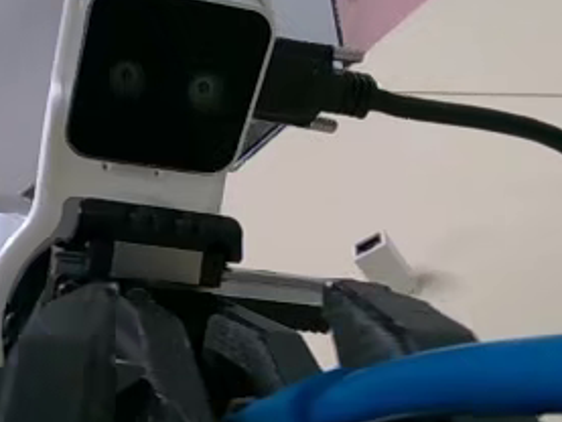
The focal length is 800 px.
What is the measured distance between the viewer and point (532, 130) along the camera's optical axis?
0.233 meters

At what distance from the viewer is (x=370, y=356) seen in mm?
79

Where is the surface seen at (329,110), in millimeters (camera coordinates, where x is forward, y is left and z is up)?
(196, -11, 24)

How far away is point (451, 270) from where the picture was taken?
1.355 feet

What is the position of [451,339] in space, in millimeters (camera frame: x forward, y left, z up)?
(78, -16, -12)

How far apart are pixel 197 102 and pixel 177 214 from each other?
24mm

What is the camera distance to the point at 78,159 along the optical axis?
17.0 centimetres

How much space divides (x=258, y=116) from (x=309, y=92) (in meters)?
0.013

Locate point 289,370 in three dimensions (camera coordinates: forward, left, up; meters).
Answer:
(0.101, -0.001, -0.020)

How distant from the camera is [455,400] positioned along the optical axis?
63 millimetres

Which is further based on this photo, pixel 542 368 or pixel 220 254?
pixel 220 254

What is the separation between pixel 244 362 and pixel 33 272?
0.229 ft

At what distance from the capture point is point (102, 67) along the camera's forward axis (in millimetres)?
159

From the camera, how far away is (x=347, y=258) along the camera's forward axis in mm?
475

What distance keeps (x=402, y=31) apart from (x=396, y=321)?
69.1 centimetres

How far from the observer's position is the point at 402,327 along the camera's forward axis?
0.259ft

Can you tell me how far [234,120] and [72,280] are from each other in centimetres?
5.0

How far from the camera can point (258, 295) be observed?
0.589ft
